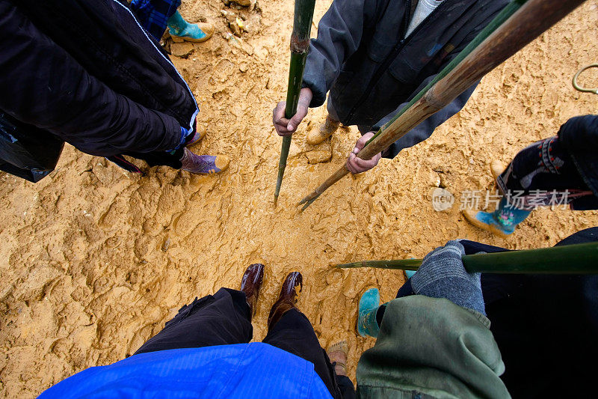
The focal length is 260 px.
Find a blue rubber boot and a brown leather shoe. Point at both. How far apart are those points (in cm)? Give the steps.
Blue rubber boot: pixel (498, 218), depth ≈ 103.2 cm
Brown leather shoe: pixel (286, 297), depth ≈ 94.7 cm
Gap across the image ≈ 86.5 cm
Depth gap = 103.2 - 94.7 = 8.5 cm
Distance = √(gap across the image² + depth gap²) = √(86.5² + 8.5²) = 86.9 cm
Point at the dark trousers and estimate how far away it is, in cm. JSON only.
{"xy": [239, 329], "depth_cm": 70.5}
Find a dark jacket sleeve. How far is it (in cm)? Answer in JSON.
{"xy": [438, 116], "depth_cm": 64.9}
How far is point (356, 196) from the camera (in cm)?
110.3
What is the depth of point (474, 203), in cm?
110.9
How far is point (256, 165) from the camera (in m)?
1.15
